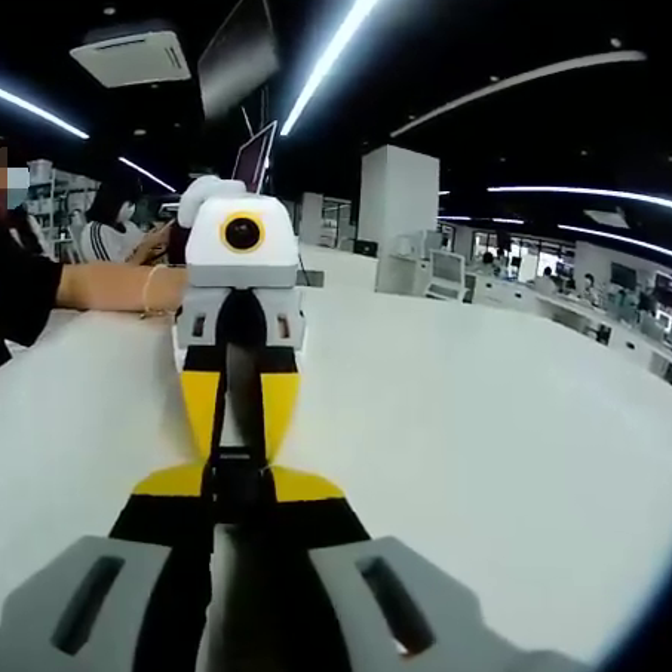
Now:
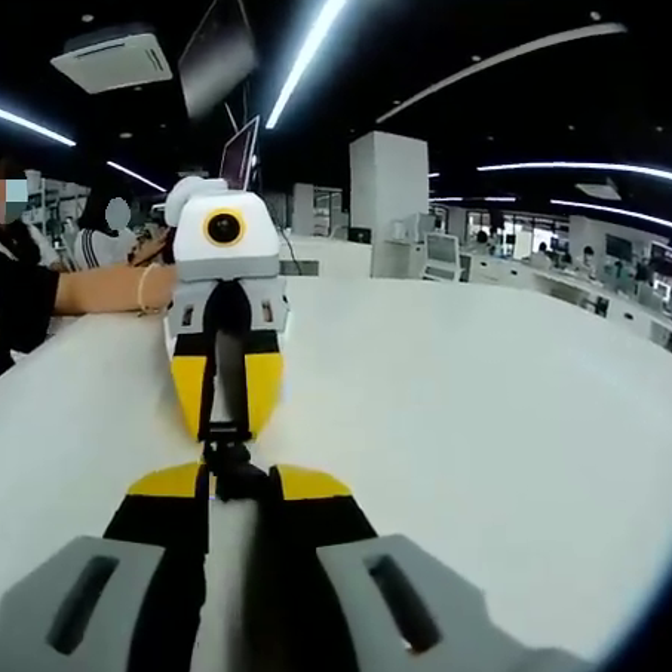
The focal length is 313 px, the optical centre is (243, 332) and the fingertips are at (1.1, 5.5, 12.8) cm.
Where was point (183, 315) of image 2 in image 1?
[193, 323]
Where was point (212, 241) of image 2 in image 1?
[229, 246]
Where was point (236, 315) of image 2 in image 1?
[249, 327]
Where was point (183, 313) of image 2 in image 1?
[193, 322]
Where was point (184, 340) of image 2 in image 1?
[195, 352]
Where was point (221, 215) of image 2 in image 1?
[240, 219]
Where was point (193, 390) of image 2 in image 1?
[205, 411]
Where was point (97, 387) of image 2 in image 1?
[97, 393]
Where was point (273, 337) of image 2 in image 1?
[290, 355]
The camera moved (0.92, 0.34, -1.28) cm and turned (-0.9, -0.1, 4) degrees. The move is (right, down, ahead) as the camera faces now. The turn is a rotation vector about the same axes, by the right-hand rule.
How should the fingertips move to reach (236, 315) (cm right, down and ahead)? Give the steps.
Same point in image 1: (249, 327)
Lens distortion: small
Without the rotation = (249, 327) rotated by (0.9, 0.1, -4) degrees = (249, 322)
Disparity in x = 249 - 236 = 13 px
Pixels from centre = 249 - 243 = 6 px
Depth = (focal length * move right - pixels from centre * move ahead) / disparity = (313 * 0.92 - 6 * (-1.28)) / 13 = (287.96 - (-7.68)) / 13 = 295.64 / 13 = 22.7 cm
Right of the camera = (x - centre x) * depth / focal length = (236 - 243) * 22.7 / 313 = -0.5 cm
Down from the camera = (y - centre y) * depth / focal length = (315 - 332) * 22.7 / 313 = -1.2 cm
Offset = (right, down, depth) - fingertips = (-0.5, -1.2, 22.7) - (1.1, 5.5, 12.8) = (-1.6, -6.7, 9.9) cm
If I closed now, would that point be between the fingertips? no
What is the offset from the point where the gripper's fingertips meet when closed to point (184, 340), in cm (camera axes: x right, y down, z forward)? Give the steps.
Same point in image 1: (195, 352)
Lens distortion: small
Without the rotation = (195, 352) rotated by (0.9, 0.1, -4) degrees = (197, 350)
Disparity in x = 197 - 184 = 13 px
Pixels from centre = 197 - 243 = -46 px
Depth = (focal length * move right - pixels from centre * move ahead) / disparity = (313 * 0.92 - (-46) * (-1.28)) / 13 = (287.96 - 58.88) / 13 = 229.08 / 13 = 17.6 cm
Right of the camera = (x - centre x) * depth / focal length = (184 - 243) * 17.6 / 313 = -3.3 cm
Down from the camera = (y - centre y) * depth / focal length = (340 - 332) * 17.6 / 313 = 0.4 cm
Offset = (right, down, depth) - fingertips = (-3.3, 0.4, 17.6) - (1.1, 5.5, 12.8) = (-4.4, -5.1, 4.8) cm
If I closed now, would that point be between the fingertips? no
